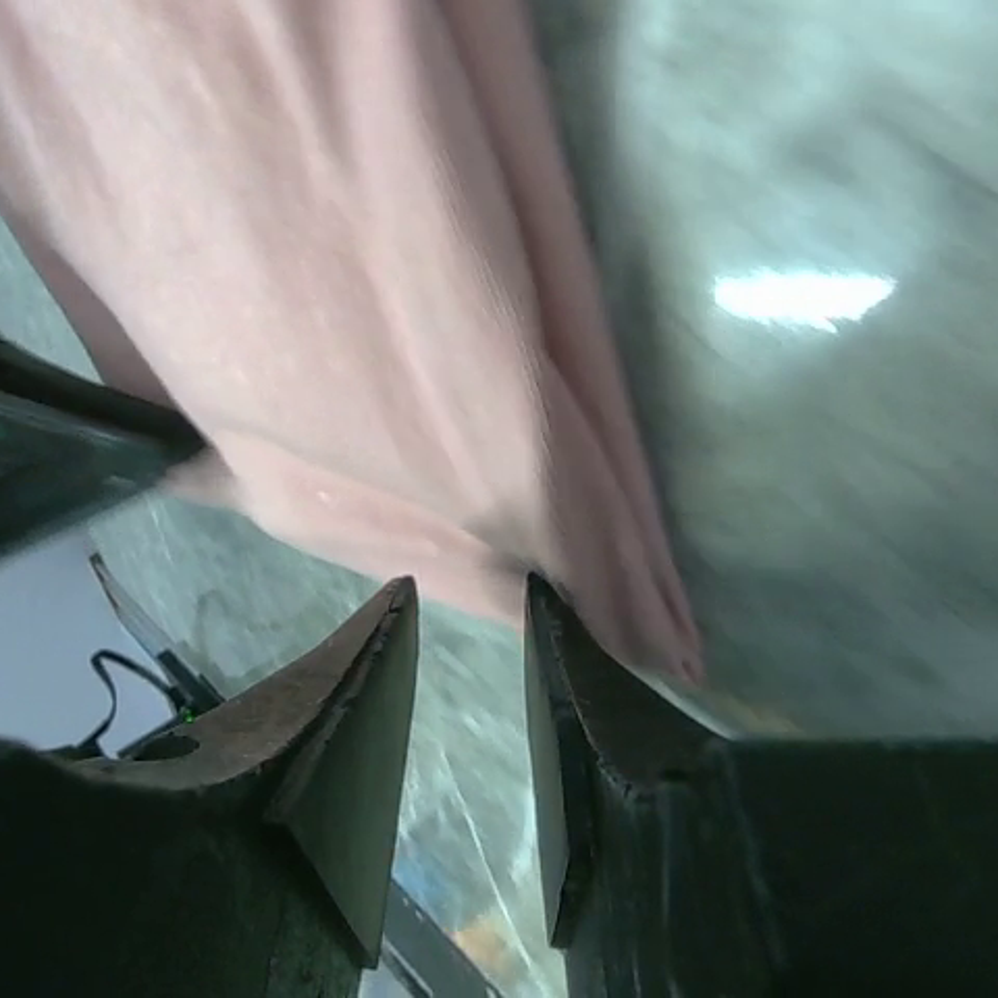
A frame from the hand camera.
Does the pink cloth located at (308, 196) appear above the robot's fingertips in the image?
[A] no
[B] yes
B
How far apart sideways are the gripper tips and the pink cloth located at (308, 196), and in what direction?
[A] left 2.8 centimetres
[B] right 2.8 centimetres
A
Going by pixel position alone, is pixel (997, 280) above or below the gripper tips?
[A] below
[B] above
B
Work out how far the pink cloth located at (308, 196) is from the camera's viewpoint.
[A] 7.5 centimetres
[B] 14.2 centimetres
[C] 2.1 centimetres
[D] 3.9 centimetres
B
